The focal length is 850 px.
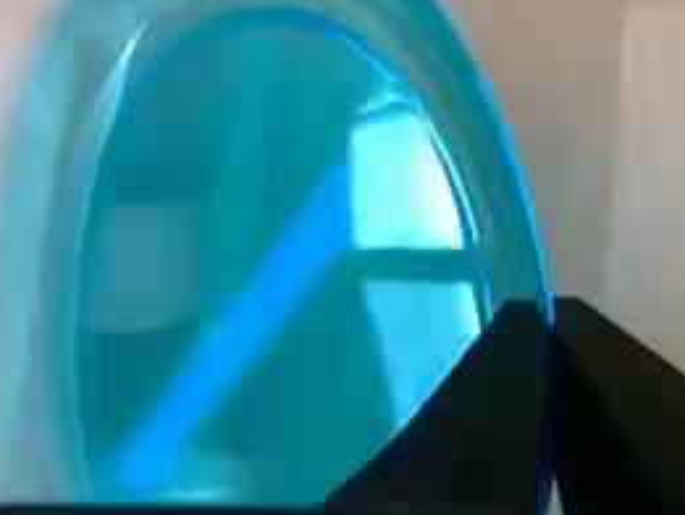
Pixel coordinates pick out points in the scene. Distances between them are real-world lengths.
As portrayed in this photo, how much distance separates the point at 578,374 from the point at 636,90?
102mm

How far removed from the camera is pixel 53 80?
22.6cm

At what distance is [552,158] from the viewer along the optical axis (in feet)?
0.565

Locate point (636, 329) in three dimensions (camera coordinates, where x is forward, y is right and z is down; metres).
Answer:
(0.162, 0.058, 0.014)

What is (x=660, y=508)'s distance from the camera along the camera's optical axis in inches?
2.39

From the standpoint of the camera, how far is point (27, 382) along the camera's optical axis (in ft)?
0.728

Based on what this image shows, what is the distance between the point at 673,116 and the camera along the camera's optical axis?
0.162 meters

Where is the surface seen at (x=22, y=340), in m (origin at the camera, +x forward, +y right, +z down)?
(0.224, -0.078, 0.020)

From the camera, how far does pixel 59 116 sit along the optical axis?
22.2 cm

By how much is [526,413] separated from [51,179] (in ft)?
0.577

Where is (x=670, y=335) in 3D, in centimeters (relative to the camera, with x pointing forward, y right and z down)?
(15.9, 6.4, 1.5)

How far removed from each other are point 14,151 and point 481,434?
0.633ft

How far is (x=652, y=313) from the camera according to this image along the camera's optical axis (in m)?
0.161

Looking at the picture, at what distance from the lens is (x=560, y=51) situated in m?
0.173

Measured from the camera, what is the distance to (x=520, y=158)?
0.573ft

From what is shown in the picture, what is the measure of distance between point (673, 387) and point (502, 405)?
0.055 feet
